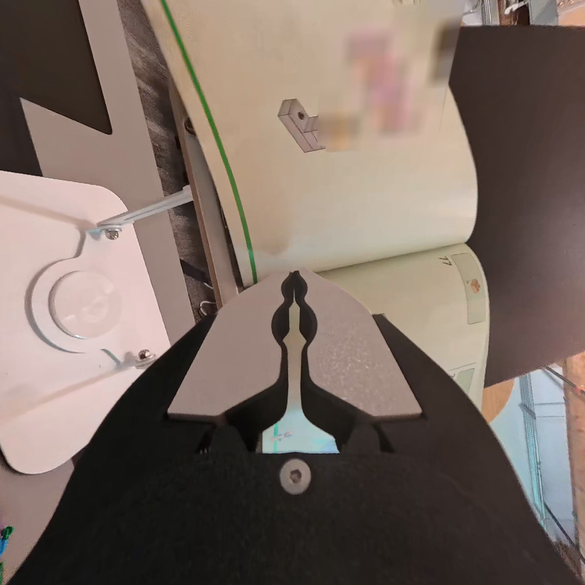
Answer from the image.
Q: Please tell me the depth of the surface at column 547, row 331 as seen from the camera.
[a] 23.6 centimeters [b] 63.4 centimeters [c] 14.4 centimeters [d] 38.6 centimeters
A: a
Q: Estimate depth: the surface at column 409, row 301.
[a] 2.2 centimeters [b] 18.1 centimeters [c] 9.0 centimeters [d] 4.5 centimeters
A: b
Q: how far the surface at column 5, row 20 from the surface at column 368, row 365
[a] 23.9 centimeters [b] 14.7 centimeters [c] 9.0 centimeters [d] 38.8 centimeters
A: d
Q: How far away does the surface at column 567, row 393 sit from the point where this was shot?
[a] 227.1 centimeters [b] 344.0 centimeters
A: b
